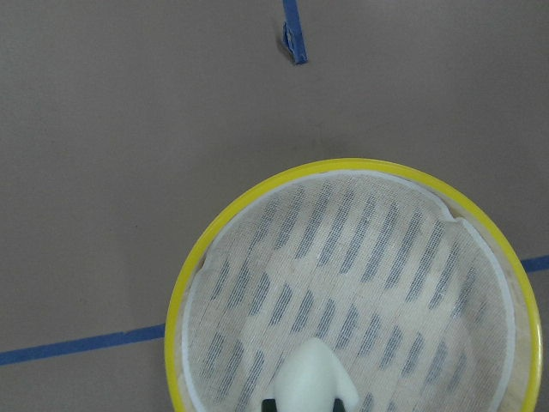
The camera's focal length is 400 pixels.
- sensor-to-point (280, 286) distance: 27cm
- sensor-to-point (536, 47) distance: 28cm
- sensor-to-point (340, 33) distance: 29cm
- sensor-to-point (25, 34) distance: 30cm
